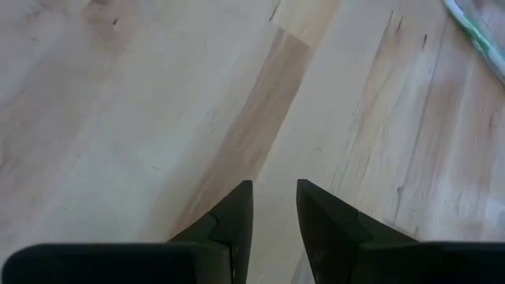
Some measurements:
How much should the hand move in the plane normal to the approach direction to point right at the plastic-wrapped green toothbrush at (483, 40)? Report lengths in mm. 192 millimeters right, then 65 millimeters up.
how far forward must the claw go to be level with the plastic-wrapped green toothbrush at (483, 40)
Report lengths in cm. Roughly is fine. 15 centimeters.
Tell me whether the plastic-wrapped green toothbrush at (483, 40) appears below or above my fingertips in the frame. Above.
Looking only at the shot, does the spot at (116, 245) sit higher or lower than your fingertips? Lower.
